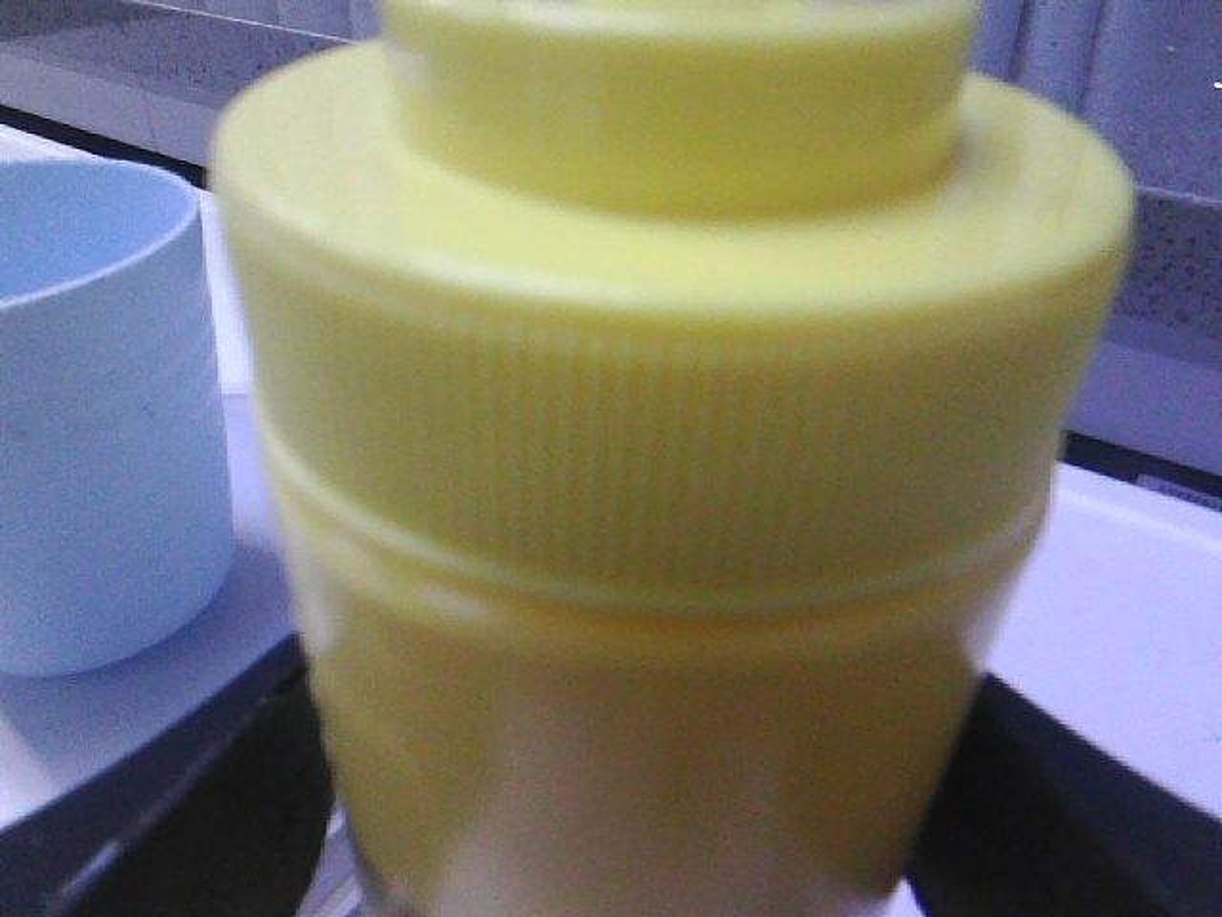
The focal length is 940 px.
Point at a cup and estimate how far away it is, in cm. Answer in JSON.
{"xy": [117, 516], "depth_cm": 16.8}
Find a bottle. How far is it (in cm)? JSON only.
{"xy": [676, 319], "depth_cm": 6.3}
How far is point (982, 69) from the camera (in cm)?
40.5
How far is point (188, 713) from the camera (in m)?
0.092
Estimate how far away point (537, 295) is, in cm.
6.4
